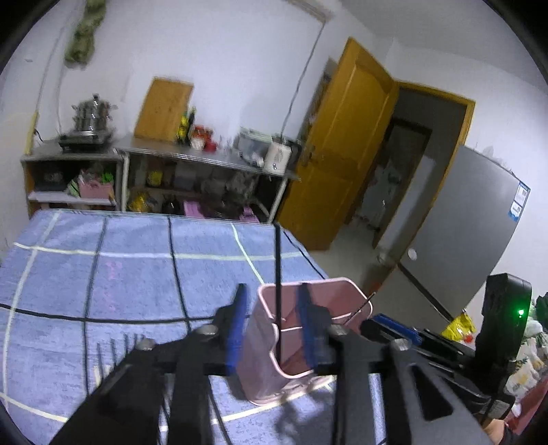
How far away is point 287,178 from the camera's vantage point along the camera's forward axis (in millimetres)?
1377

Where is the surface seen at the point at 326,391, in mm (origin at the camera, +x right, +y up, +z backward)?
(85, -237, -247)

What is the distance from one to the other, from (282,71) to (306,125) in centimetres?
54.9

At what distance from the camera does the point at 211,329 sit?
0.08 meters

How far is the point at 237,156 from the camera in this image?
1.41 m

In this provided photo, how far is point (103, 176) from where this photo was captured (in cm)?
83.6

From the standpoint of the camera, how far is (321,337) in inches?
2.93

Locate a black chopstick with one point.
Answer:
[278, 274]

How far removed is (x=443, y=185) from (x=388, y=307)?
0.75 m

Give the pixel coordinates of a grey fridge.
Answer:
(472, 223)

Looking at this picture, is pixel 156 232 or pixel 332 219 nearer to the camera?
pixel 156 232

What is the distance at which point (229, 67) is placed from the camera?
1.13 metres

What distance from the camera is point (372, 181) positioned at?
3.26 m

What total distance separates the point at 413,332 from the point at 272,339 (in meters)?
0.14

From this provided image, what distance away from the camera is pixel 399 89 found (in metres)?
1.37

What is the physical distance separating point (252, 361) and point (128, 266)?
0.28m

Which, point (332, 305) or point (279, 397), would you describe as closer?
point (279, 397)

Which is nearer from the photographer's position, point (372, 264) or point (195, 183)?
point (195, 183)

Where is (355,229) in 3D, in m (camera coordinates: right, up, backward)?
(1.409, 0.091, -3.324)
